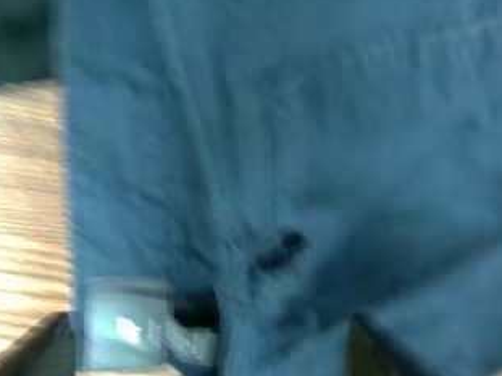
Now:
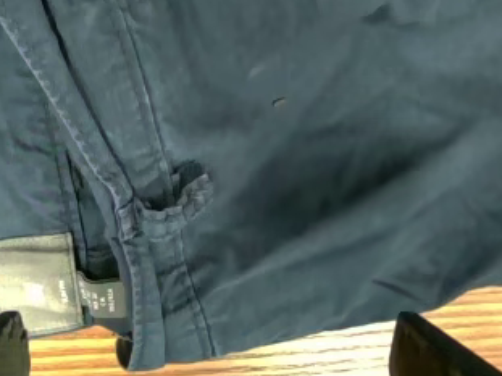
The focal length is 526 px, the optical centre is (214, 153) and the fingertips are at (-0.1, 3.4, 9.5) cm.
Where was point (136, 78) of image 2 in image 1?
[269, 153]
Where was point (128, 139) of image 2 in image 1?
[255, 206]
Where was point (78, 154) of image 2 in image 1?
[209, 213]
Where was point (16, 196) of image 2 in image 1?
[131, 240]
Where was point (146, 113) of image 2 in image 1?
[270, 184]
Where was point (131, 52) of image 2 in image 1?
[270, 131]
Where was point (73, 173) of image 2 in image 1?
[184, 228]
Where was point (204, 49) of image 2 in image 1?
[321, 135]
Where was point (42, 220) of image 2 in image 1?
[148, 265]
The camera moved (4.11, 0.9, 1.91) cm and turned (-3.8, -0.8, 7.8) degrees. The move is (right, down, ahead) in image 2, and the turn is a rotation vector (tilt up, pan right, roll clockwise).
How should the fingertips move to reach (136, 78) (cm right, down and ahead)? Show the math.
In image 1: (269, 153)
Lens distortion: small
Without the rotation = (269, 153) rotated by (3.8, 0.8, -7.8) degrees = (274, 110)
Parallax in x = 274 - 136 = 138 px
Pixels from centre = 274 - 214 = 60 px
Depth = (focal length * move right - pixels from centre * move ahead) / parallax = (526 * 4.11 - 60 * 1.91) / 138 = (2161.86 - 114.6) / 138 = 2047.26 / 138 = 14.8 cm
Right of the camera = (x - centre x) * depth / focal length = (136 - 214) * 14.8 / 526 = -2.2 cm
Down from the camera = (y - centre y) * depth / focal length = (78 - 153) * 14.8 / 526 = -2.1 cm
From the fingertips = (right, down, depth) - fingertips = (-2.2, -2.1, 14.8) - (-0.1, 3.4, 9.5) = (-2.1, -5.5, 5.3) cm
Is that point where the fingertips would close? no
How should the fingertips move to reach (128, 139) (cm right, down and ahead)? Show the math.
In image 1: (255, 206)
Lens distortion: small
Without the rotation = (255, 206) rotated by (3.8, 0.8, -7.8) degrees = (267, 165)
Parallax in x = 267 - 128 = 139 px
Pixels from centre = 267 - 214 = 53 px
Depth = (focal length * move right - pixels from centre * move ahead) / parallax = (526 * 4.11 - 53 * 1.91) / 139 = (2161.86 - 101.23) / 139 = 2060.63 / 139 = 14.8 cm
Right of the camera = (x - centre x) * depth / focal length = (128 - 214) * 14.8 / 526 = -2.4 cm
Down from the camera = (y - centre y) * depth / focal length = (139 - 153) * 14.8 / 526 = -0.4 cm
From the fingertips = (right, down, depth) - fingertips = (-2.4, -0.4, 14.8) - (-0.1, 3.4, 9.5) = (-2.3, -3.8, 5.3) cm
Is that point where the fingertips would close? no
